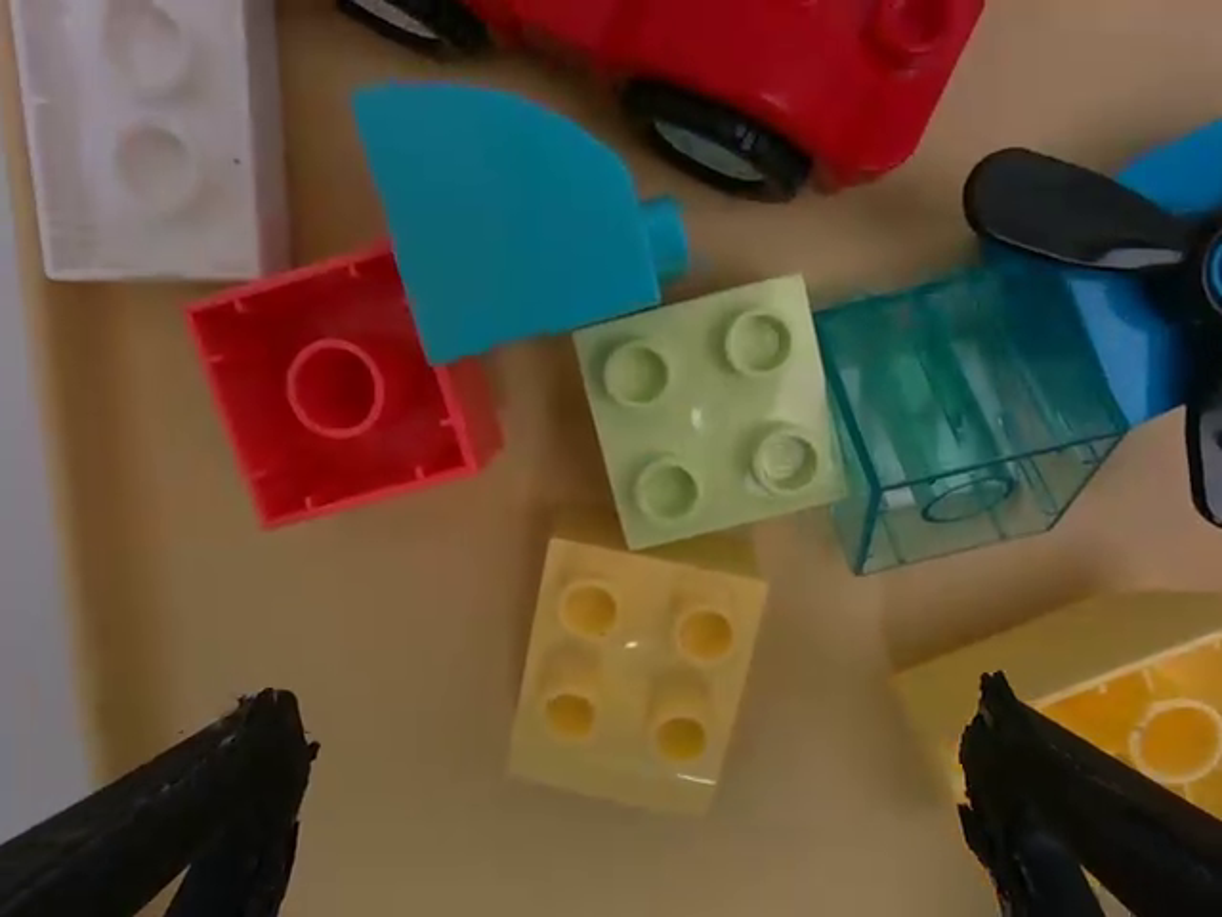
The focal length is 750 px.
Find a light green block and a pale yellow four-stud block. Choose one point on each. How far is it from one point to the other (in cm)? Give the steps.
Light green block: at (711, 411), depth: about 10.2 cm
Pale yellow four-stud block: at (638, 669), depth: about 11.0 cm
Gap in the image plane: about 3.9 cm
Depth gap = 11.0 - 10.2 = 0.8 cm
Total distance = sqrt(gap in the image plane^2 + depth gap^2) = sqrt(3.9^2 + 0.8^2) = 4.0 cm
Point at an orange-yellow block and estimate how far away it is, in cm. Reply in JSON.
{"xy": [1127, 696], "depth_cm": 10.5}
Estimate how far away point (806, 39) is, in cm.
8.9
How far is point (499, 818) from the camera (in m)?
0.14
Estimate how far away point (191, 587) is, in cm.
12.8
